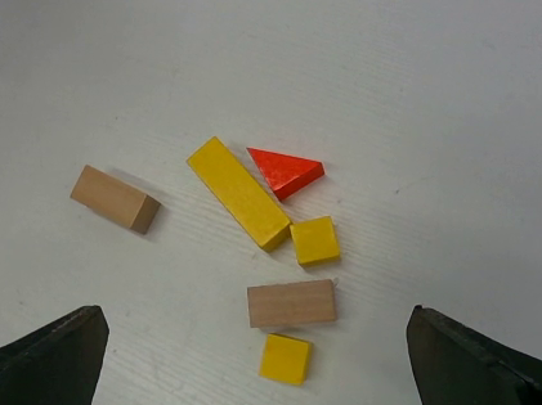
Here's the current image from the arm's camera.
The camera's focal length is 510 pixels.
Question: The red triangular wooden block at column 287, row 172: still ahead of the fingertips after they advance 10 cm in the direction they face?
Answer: yep

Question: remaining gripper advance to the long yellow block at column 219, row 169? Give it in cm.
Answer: 16.0 cm along the approach axis.

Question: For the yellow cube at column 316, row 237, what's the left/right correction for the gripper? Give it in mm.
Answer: Estimate: 36 mm right.

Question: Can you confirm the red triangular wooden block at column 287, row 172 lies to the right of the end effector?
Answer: yep

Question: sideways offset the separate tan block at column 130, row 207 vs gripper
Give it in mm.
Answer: 79 mm left.

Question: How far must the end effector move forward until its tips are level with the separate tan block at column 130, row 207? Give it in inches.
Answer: That'd be 5.8 in.

